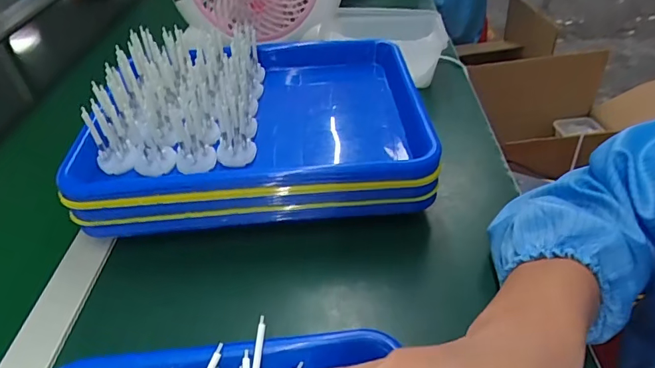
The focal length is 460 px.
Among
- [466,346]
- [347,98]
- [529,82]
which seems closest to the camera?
[466,346]

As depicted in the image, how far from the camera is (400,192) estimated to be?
39.4cm

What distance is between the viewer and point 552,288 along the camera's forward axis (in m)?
0.273

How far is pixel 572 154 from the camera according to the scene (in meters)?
0.819

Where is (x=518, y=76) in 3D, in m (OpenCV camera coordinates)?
(0.435, -0.246, 1.040)

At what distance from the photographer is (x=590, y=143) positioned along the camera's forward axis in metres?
0.834

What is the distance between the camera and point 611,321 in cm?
29.6

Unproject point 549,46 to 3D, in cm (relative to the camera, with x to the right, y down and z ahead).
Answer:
(77.2, -47.8, 159.3)

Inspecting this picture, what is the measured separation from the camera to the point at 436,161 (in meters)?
0.393

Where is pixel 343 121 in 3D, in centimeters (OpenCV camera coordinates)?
(1.6, -6.3, 46.0)

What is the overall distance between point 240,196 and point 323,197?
0.228 ft

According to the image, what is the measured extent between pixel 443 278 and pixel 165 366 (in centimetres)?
23.4

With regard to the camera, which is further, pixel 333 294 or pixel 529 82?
pixel 529 82

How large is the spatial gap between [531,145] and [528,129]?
35.7cm

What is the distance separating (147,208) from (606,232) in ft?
1.142

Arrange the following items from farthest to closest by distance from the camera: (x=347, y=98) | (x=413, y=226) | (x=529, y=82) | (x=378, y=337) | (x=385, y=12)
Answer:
1. (x=529, y=82)
2. (x=385, y=12)
3. (x=347, y=98)
4. (x=413, y=226)
5. (x=378, y=337)

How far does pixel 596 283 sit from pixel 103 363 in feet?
1.067

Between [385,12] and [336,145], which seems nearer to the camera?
[336,145]

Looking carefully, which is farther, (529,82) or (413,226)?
(529,82)

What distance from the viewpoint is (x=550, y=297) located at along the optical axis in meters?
0.265

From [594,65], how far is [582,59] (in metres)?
0.077

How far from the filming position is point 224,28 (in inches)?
24.66

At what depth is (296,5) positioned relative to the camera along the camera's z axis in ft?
2.051
